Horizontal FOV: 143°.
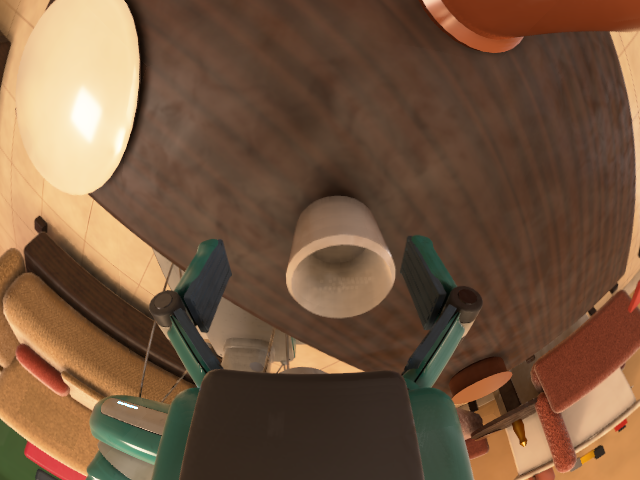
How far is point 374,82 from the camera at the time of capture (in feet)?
0.537

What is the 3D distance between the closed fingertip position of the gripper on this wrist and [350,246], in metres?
0.111

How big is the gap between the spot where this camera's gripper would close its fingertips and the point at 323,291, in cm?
9.1

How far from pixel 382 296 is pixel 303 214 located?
0.094 m

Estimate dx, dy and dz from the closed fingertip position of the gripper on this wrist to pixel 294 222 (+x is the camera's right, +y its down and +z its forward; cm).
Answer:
(-2.0, -2.4, 9.5)

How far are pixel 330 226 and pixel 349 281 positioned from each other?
0.076 metres

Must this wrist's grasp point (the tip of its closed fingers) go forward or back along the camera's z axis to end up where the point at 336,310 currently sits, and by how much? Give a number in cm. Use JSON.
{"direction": "forward", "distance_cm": 6.9}

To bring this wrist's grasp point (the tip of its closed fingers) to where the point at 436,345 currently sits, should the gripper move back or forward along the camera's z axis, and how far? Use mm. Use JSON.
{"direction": "back", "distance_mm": 63}

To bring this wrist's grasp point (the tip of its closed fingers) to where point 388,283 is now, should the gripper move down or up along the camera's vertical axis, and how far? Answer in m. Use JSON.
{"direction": "down", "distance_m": 0.024}

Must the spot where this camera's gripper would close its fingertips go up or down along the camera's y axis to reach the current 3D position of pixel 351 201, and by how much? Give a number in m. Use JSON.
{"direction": "up", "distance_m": 0.040}

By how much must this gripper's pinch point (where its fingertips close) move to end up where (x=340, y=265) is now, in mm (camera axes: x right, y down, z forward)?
(23, 17, 113)

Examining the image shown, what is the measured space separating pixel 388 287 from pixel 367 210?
68 millimetres

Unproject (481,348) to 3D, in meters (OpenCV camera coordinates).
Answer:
(0.294, 0.197, 0.374)

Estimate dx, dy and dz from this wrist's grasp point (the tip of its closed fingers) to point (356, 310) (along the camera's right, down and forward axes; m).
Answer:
(0.032, 0.049, 0.065)

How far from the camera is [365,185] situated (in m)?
0.211

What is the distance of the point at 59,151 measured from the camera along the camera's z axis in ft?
0.530

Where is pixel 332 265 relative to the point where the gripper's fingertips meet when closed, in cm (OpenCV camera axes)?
(1.5, 1.7, 11.4)

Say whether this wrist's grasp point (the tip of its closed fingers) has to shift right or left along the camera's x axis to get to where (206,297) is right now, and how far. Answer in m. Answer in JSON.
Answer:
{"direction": "left", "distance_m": 0.048}

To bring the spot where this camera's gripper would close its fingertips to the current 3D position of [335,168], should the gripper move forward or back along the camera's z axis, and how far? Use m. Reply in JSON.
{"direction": "forward", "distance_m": 0.067}

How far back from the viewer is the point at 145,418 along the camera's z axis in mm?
253
